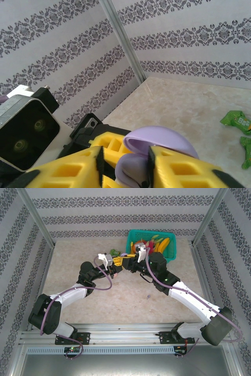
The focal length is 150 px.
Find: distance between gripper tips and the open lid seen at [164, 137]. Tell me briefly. approx 25 millimetres
